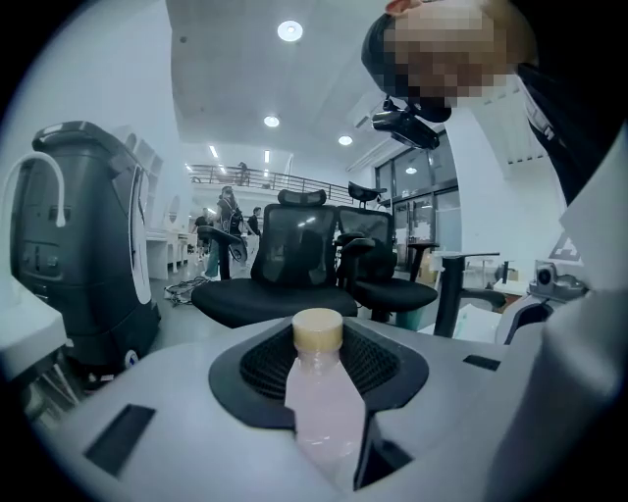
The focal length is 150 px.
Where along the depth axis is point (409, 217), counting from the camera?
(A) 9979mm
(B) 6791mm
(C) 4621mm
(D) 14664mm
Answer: C
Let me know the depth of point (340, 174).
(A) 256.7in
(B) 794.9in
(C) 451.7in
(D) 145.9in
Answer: A
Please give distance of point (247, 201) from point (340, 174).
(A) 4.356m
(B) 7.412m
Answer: A
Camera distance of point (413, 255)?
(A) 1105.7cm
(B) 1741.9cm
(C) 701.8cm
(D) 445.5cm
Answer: D
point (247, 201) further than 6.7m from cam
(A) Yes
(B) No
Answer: B
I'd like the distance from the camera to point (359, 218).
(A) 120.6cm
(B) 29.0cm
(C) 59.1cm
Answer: A
